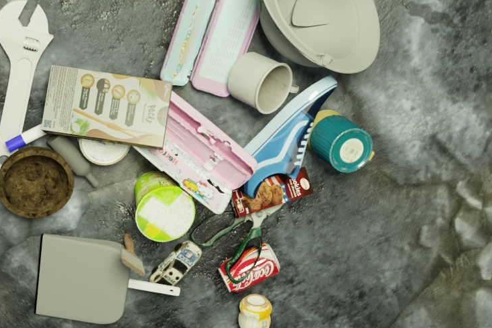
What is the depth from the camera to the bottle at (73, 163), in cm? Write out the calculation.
Opposite edges: (53, 135), (98, 186)
Physical span across the line of sight: about 11.3 cm
Apparent span = sqrt((98 - 53)^2 + (186 - 135)^2) = 68 px
Focal length: about 620 px
Depth = focal length * physical span / apparent span = 620 * 11.3 / 68 = 103.0 cm
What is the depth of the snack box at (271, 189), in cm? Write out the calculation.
Opposite edges: (232, 203), (309, 180)
Physical span across the line of sight: about 14.4 cm
Apparent span = sqrt((309 - 232)^2 + (203 - 180)^2) = 80 px
Depth = focal length * physical span / apparent span = 620 * 14.4 / 80 = 111.6 cm
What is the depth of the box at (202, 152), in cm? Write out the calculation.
Opposite edges: (169, 102), (254, 171)
Physical span across the line of sight: about 17.6 cm
Apparent span = sqrt((254 - 169)^2 + (171 - 102)^2) = 109 px
Depth = focal length * physical span / apparent span = 620 * 17.6 / 109 = 100.1 cm
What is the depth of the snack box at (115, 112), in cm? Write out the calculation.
Opposite edges: (45, 98), (167, 116)
Physical span across the line of sight: about 19.0 cm
Apparent span = sqrt((167 - 45)^2 + (116 - 98)^2) = 123 px
Depth = focal length * physical span / apparent span = 620 * 19.0 / 123 = 95.8 cm
